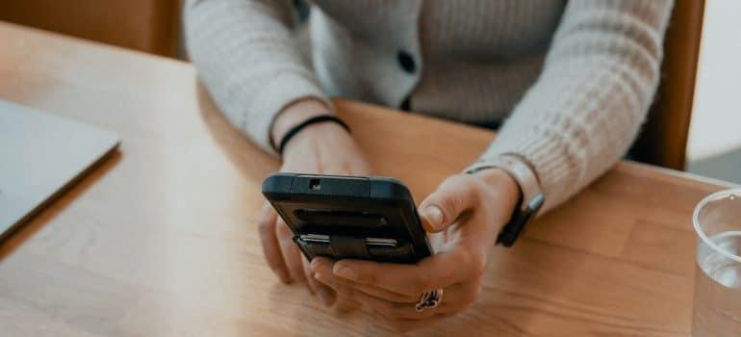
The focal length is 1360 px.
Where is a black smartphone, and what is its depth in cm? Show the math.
Position in the image: (349, 216)
Edges: (263, 193), (426, 237)
Apparent size = √((426 - 263)² + (237 - 193)²) = 169 px
Physical size ≈ 8.5 cm
Distance from the camera = focal length × physical size / apparent size = 1360 × 8.5 / 169 = 68.4 cm
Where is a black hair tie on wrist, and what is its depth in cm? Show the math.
Position in the image: (308, 123)
Edges: (280, 140), (339, 118)
Apparent size = √((339 - 280)² + (140 - 118)²) = 63 px
Physical size ≈ 4.0 cm
Distance from the camera = focal length × physical size / apparent size = 1360 × 4.0 / 63 = 86.3 cm
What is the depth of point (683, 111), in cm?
92.1
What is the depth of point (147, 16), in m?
1.058
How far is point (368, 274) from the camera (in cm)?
72.4
